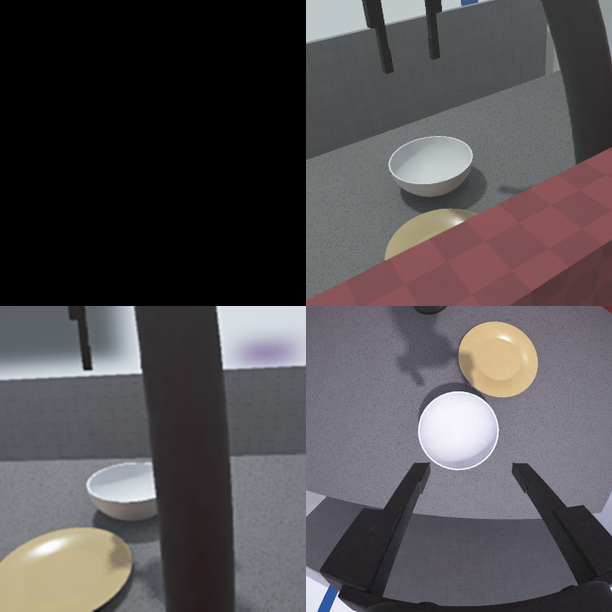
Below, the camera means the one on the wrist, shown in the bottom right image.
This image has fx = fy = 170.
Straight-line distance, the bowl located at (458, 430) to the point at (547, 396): 24 centimetres.
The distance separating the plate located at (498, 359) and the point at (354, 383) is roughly 36 centimetres.
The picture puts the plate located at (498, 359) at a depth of 33 centimetres.
